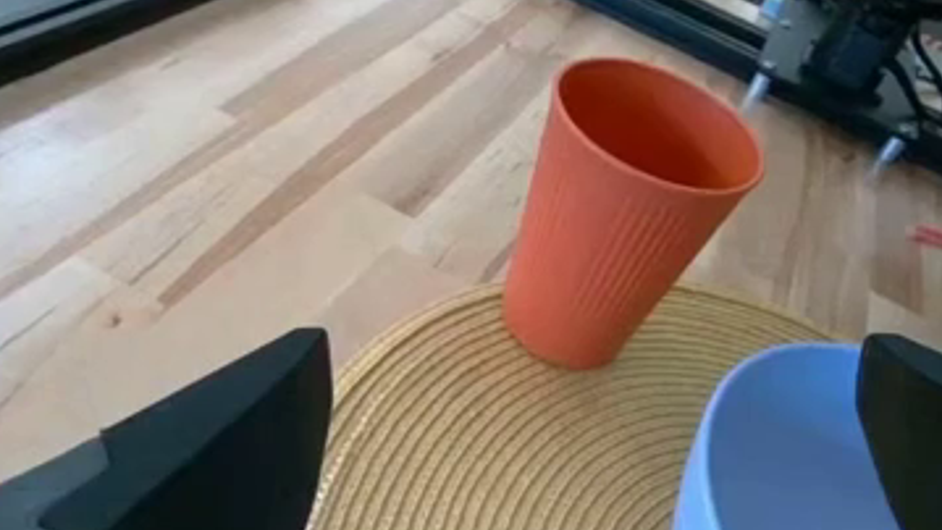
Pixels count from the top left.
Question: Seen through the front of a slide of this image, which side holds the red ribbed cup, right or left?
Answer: right

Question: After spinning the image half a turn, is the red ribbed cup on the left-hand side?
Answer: yes

